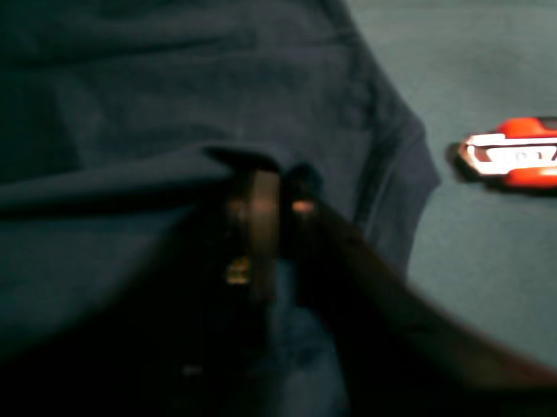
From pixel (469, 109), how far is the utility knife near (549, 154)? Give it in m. Straight line: 0.041 m.
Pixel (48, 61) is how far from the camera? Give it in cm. The camera is 15.5 cm from pixel (48, 61).
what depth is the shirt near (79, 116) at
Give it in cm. Approximately 15.0 cm.
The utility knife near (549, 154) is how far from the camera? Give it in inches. Estimated at 5.6 in.
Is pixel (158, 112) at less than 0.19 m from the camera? Yep
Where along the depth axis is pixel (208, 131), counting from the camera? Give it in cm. I'd say 14.9 cm.
